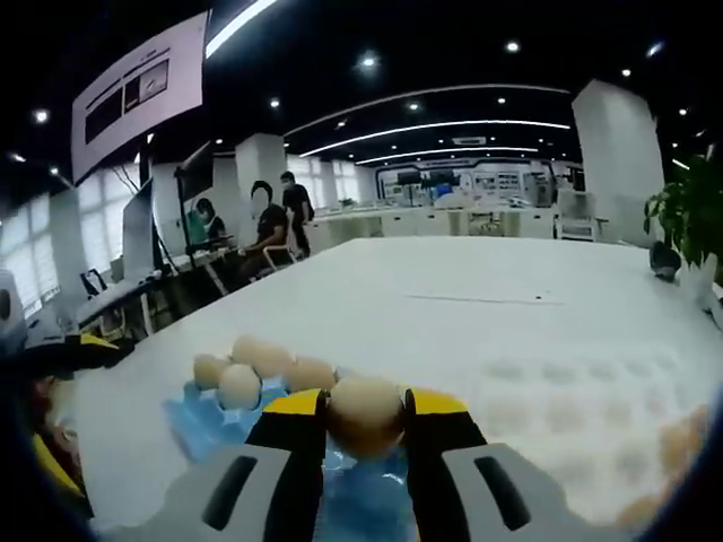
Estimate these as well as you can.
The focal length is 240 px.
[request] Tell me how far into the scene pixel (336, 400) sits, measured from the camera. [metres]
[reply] Looks like 0.099 m.
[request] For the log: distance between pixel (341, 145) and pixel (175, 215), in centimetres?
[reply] I'd say 420.9 cm.
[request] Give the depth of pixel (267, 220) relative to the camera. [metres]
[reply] 2.099 m from the camera.
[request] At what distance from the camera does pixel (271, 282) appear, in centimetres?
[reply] Roughly 61.6 cm from the viewpoint.
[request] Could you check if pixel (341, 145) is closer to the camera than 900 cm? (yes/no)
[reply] yes
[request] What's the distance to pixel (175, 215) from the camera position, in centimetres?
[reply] I'd estimate 325.4 cm.
